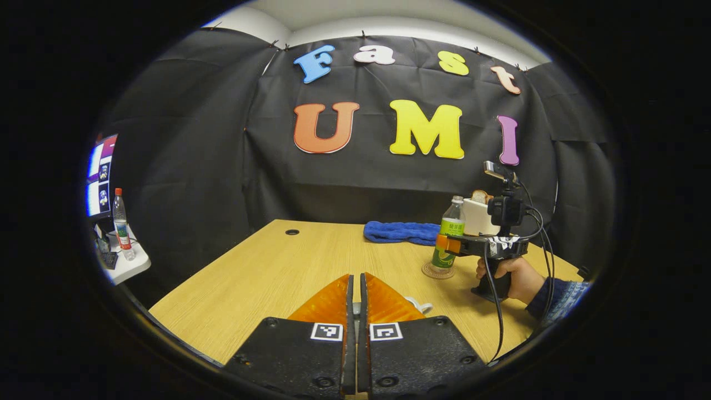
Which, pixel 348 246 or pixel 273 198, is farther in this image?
pixel 273 198

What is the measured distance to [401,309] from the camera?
86mm

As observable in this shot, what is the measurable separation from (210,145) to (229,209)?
0.354 meters

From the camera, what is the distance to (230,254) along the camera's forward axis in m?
0.397

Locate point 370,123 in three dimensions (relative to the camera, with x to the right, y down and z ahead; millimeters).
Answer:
(70, -405, 706)

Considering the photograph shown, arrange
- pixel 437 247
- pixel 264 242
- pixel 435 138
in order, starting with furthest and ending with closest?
pixel 435 138 → pixel 264 242 → pixel 437 247

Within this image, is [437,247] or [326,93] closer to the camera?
[437,247]

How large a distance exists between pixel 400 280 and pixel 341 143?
2.089 ft

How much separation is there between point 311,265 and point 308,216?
1.318ft

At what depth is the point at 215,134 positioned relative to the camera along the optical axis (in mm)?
566

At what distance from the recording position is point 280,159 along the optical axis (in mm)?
747

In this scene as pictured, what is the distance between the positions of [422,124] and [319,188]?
0.558 m

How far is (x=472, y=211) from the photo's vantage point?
58.0cm

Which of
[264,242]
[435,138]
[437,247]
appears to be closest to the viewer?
[437,247]

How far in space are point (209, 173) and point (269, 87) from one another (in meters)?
0.622

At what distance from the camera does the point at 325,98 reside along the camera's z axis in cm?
72.3

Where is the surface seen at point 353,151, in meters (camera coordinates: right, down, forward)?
(-0.004, -0.251, 0.723)

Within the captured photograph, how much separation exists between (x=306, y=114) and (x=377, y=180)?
0.501m

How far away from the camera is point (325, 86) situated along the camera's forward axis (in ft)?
2.350

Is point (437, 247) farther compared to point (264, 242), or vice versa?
point (264, 242)

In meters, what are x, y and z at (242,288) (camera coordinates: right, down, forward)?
(-0.233, 0.198, 0.276)

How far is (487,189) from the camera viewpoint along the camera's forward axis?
0.653m

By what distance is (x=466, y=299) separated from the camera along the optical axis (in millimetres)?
257
